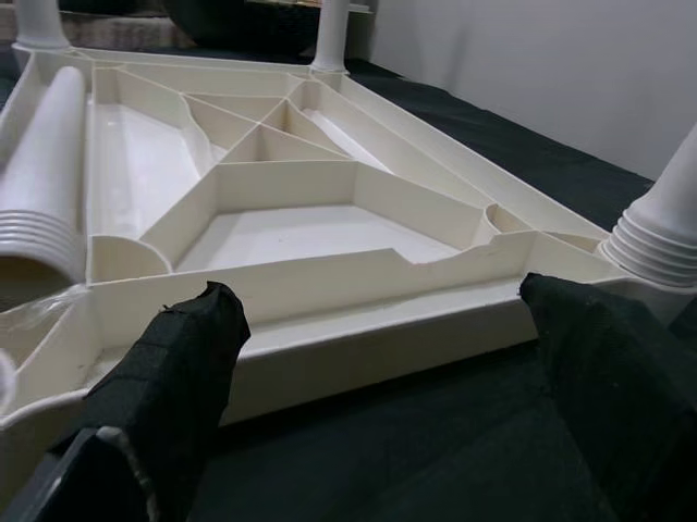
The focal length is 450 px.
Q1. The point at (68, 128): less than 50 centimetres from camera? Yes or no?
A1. Yes

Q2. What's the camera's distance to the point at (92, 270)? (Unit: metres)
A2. I'd say 0.173 metres.

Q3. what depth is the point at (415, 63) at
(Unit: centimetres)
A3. The depth is 81.0 centimetres.

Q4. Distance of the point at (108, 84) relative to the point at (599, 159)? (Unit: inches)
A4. Around 22.9 inches.

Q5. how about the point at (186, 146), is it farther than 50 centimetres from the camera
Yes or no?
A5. No

